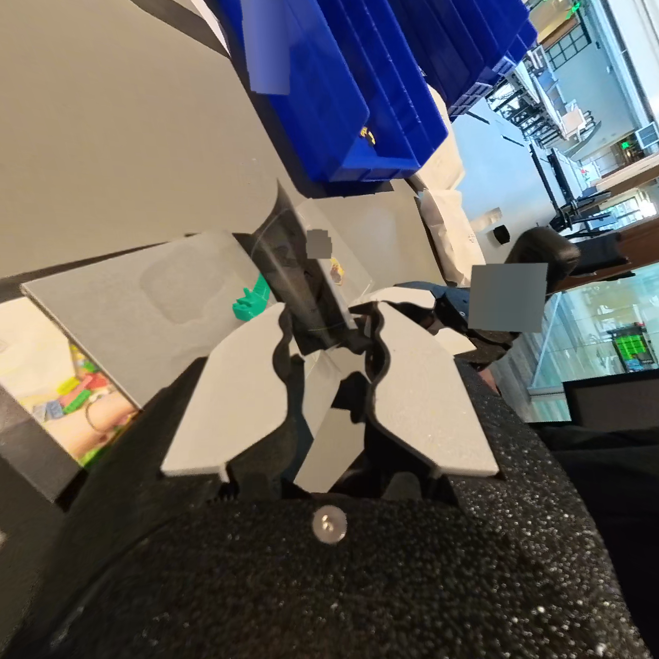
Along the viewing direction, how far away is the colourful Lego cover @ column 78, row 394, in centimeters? 11.3 cm.
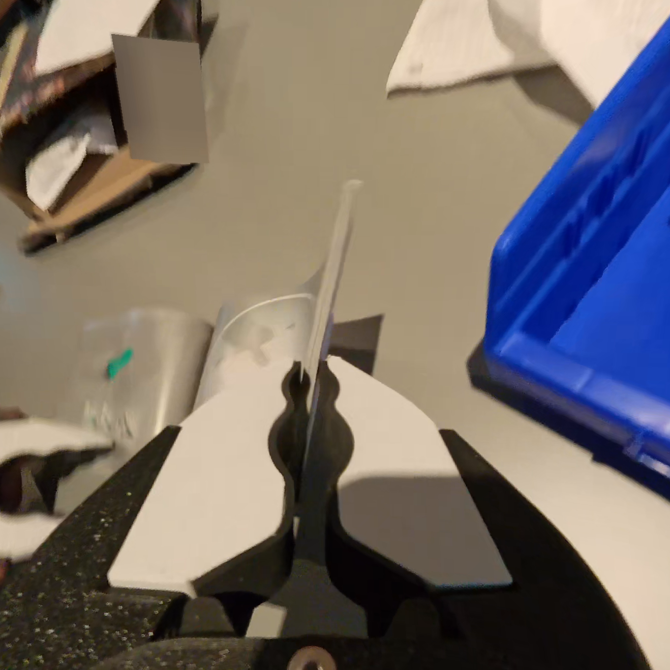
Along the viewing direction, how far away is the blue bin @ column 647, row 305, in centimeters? 21.7 cm.
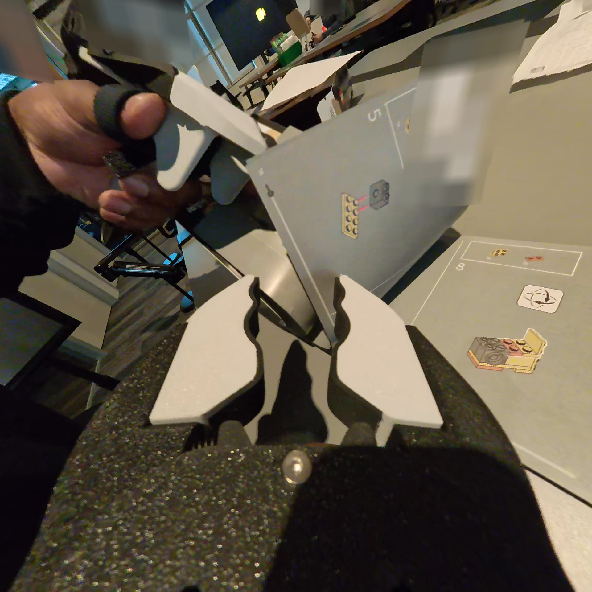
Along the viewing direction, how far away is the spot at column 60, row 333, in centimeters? 60.8 cm.
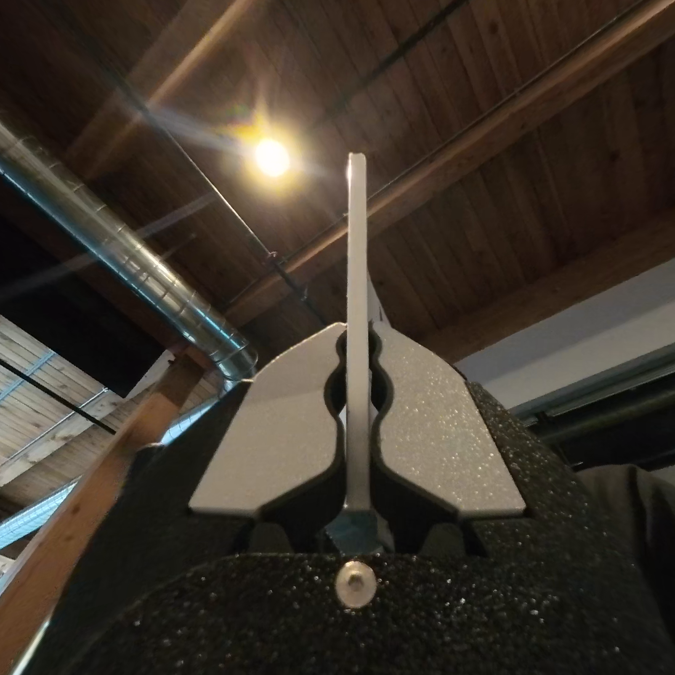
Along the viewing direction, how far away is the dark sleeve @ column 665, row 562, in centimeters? 24.4 cm.
